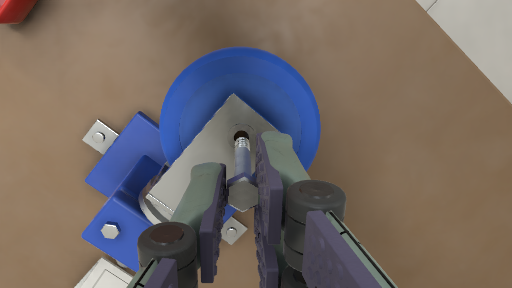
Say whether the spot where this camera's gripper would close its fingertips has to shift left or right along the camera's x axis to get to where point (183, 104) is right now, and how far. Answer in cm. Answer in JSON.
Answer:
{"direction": "left", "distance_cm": 3.6}

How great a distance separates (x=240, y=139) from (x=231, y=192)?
0.06 metres

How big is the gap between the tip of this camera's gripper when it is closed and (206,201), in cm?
2.2

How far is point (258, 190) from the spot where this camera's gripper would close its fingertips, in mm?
10

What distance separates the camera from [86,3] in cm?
27.1

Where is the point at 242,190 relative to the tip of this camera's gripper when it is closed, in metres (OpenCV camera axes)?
(0.000, -0.004, 0.006)

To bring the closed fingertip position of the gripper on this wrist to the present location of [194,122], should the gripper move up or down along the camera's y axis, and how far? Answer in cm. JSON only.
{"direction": "up", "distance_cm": 3.5}

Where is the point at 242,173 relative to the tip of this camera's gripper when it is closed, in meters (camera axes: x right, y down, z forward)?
(0.000, -0.010, 0.009)

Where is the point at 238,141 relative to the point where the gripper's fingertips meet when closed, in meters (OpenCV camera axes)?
(-0.004, -0.023, 0.061)

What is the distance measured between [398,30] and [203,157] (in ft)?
0.63

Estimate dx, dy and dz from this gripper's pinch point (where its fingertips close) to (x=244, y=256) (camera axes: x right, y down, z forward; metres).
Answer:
(-0.006, 0.088, 0.220)

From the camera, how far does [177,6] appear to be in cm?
27.4

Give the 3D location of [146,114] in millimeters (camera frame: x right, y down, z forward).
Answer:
(-92, -25, 300)

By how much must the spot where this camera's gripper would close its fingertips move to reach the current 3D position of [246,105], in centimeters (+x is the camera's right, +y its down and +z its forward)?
(0.0, -4.3, 7.0)

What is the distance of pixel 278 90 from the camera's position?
208mm

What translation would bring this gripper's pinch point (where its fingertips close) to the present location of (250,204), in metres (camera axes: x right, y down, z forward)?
(0.003, 0.001, 0.008)

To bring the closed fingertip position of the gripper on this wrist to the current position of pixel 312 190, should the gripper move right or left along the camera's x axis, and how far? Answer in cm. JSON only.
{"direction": "right", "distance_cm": 2.0}

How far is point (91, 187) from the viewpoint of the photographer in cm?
31.9

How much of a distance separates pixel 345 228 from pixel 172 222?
0.05 metres

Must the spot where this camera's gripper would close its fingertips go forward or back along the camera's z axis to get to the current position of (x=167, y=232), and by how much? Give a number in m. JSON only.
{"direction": "back", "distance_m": 0.036}
